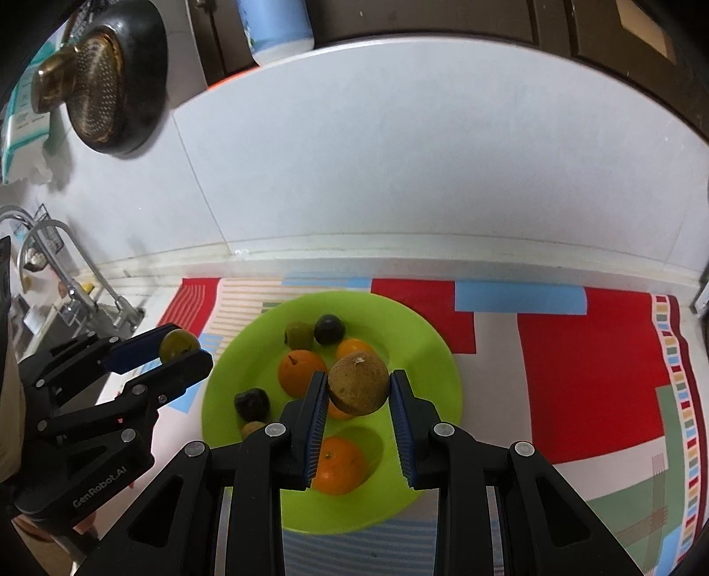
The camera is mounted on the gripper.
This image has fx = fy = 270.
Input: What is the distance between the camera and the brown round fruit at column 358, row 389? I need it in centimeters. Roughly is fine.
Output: ~11 cm
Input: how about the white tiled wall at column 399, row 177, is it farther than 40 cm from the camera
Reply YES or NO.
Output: NO
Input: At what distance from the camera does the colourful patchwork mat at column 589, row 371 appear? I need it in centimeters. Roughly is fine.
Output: ~18 cm
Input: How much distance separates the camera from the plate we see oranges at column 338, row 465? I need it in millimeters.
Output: ~146 mm
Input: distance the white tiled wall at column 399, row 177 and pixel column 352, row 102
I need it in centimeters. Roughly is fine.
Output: ~8 cm
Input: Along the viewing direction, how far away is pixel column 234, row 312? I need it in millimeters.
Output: ~306 mm
